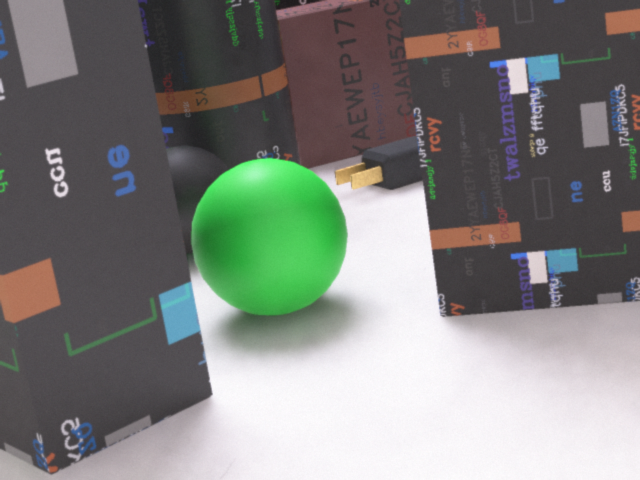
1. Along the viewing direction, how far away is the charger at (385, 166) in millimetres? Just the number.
545
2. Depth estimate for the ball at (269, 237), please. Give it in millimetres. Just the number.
394
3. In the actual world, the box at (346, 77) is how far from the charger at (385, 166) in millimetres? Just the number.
79
